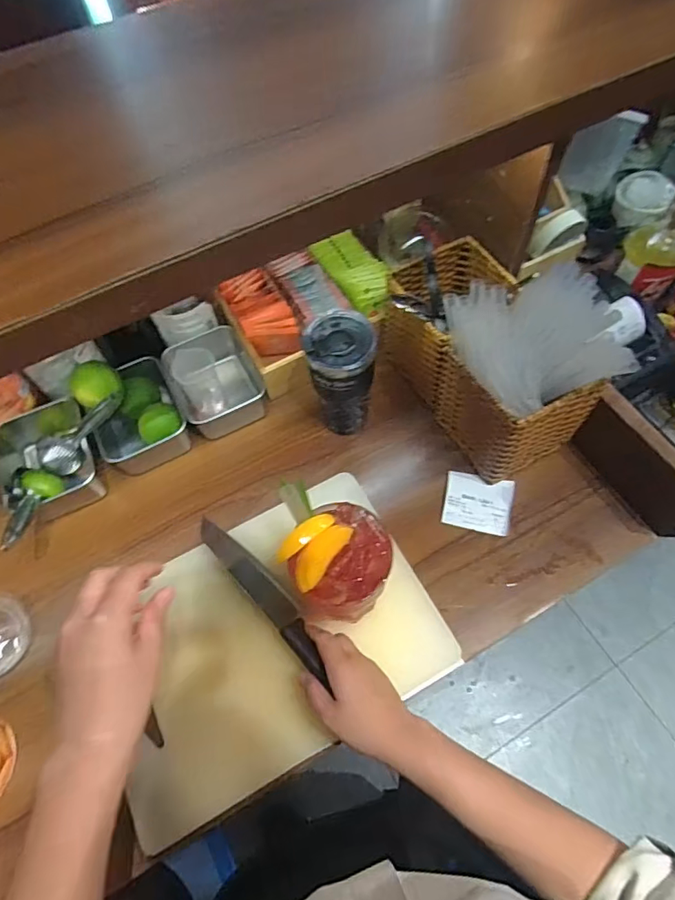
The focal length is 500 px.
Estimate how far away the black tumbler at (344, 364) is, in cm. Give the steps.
Edge pixels: (328, 312), (357, 432)
True size ≈ 14.6 cm
Size in the image = sqrt((357 - 328)^2 + (432 - 312)^2) = 123 px
Distance from the camera = focal length * true size / size in the image = 500 * 14.6 / 123 = 59.3 cm
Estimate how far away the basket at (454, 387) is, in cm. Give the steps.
Edge pixels: (404, 267), (559, 450)
True size ≈ 27.7 cm
Size in the image = sqrt((559 - 404)^2 + (450 - 267)^2) = 240 px
Distance from the camera = focal length * true size / size in the image = 500 * 27.7 / 240 = 57.7 cm
